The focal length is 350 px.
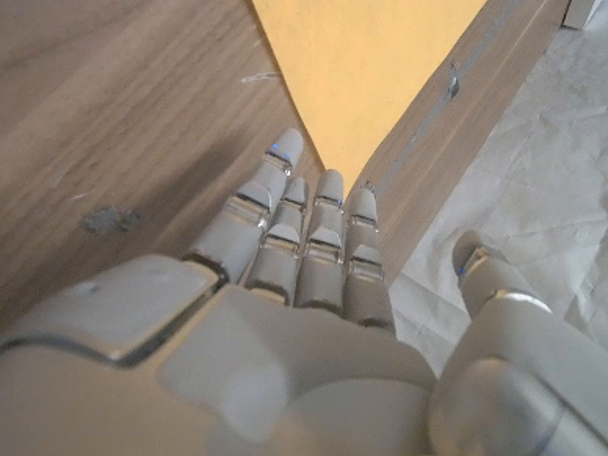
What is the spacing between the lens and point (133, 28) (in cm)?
13.9

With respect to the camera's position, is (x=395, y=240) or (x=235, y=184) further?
(x=395, y=240)

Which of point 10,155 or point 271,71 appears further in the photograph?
point 271,71

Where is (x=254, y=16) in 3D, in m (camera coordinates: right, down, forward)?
(-0.022, -0.093, 0.171)

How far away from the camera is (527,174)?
21.68 inches

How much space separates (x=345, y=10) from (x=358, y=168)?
12.5 centimetres

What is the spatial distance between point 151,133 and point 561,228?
0.563 meters

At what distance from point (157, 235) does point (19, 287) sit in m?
0.055

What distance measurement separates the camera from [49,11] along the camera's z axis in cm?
12.0

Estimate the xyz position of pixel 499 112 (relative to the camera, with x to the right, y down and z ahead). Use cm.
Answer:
(36.1, -19.8, 60.2)

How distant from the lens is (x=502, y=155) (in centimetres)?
58.8

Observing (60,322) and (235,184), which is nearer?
(60,322)

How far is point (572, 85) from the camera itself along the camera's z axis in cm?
57.8

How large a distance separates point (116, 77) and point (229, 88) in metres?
0.052

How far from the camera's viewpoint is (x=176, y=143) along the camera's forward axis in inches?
6.82

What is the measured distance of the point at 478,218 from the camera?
0.557 metres

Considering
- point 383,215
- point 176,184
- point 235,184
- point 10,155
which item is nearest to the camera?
point 10,155

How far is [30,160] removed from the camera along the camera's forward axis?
136 mm

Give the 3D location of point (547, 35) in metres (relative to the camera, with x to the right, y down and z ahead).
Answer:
(0.463, -0.338, 0.606)

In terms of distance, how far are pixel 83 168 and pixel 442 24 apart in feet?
0.993

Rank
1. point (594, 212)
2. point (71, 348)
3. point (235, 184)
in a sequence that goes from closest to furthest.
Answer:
1. point (71, 348)
2. point (235, 184)
3. point (594, 212)

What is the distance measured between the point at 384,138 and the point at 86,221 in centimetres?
24.6

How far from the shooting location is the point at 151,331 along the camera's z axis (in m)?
0.065
